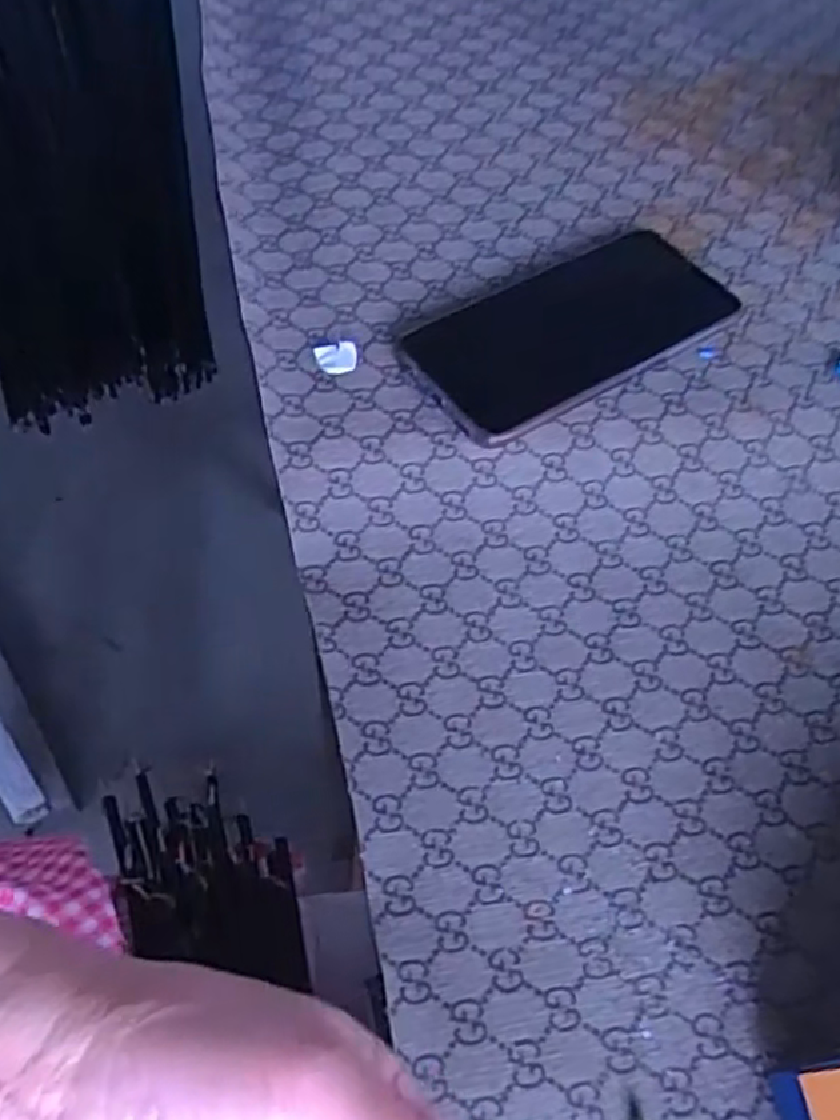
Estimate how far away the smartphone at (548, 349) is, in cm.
43.9
